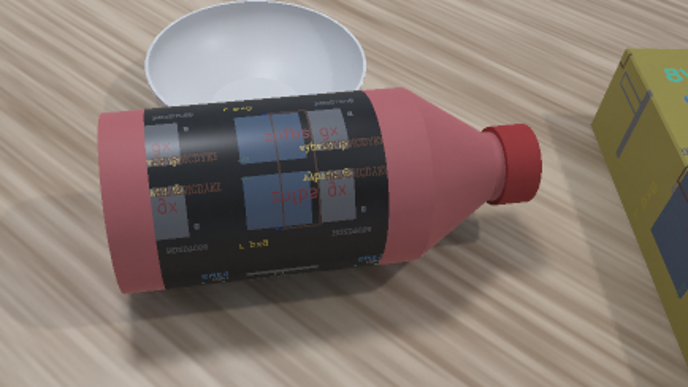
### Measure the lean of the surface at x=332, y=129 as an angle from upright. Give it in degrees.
78

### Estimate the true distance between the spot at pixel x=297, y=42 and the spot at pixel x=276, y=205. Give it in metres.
0.15

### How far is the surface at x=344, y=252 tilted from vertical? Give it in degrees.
6

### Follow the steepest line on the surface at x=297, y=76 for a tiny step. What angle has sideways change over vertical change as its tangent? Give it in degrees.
63

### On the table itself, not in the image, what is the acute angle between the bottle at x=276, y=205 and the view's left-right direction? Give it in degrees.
13

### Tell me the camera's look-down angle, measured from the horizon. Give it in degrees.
45

